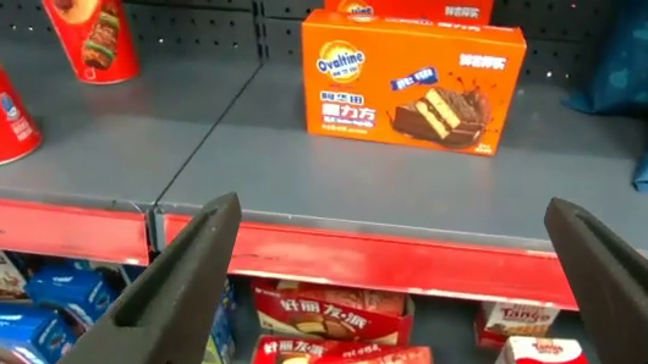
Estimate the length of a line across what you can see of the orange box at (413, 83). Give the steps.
True size ~ 17.2 cm
Edge pixels: (303, 73), (512, 92)
Apparent size = sqrt((512 - 303)**2 + (92 - 73)**2) = 210 px
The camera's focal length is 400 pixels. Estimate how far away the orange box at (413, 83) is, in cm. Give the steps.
Depth = focal length * true size / apparent size = 400 * 17.2 / 210 = 32.8 cm
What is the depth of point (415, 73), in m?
0.321
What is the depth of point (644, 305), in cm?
8.2
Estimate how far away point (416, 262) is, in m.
0.282
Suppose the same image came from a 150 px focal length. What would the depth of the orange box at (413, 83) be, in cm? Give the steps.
Depth = focal length * true size / apparent size = 150 * 17.2 / 210 = 12.3 cm
